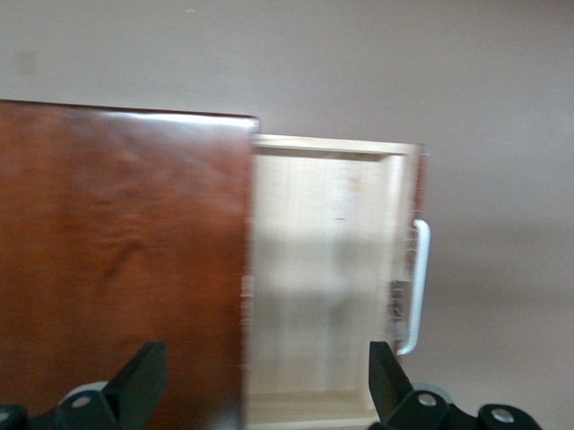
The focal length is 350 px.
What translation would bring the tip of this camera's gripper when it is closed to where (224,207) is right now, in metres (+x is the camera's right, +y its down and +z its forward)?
(-0.046, -0.072, 0.139)

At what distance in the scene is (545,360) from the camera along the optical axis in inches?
23.21

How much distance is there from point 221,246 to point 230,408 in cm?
16.2

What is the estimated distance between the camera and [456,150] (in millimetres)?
521

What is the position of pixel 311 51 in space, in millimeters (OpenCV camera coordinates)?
(31, -235, 485)

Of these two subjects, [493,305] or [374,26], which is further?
[493,305]

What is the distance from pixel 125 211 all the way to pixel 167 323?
4.26 inches

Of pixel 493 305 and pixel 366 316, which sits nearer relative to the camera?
pixel 366 316

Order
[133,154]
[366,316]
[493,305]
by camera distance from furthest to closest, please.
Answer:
[493,305]
[366,316]
[133,154]

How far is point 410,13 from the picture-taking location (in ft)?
1.597

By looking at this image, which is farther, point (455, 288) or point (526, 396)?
point (526, 396)

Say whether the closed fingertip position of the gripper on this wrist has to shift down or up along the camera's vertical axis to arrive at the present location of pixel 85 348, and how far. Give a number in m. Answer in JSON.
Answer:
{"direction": "down", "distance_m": 0.056}

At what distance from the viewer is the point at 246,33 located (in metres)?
0.476

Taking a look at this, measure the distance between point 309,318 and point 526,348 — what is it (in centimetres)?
42.1

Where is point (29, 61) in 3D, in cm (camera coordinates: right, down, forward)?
(-35.0, -21.1, 46.3)

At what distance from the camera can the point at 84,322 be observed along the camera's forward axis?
0.311 metres

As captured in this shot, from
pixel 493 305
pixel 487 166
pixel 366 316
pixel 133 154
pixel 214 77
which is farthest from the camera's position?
pixel 493 305

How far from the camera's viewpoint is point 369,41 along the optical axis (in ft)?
1.603

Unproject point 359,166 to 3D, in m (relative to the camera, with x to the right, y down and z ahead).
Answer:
(0.080, -0.061, 0.400)

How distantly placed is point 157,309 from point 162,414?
107 mm

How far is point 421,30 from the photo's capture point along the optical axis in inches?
19.33

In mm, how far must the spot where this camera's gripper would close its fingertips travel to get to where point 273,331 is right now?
270

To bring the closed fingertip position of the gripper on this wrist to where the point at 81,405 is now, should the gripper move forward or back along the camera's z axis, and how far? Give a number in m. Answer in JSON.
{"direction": "back", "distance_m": 0.061}

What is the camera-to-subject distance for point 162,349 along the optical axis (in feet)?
0.489

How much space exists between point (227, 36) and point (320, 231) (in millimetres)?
300

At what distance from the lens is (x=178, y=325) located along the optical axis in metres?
0.318

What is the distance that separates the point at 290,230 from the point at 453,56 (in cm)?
35.6
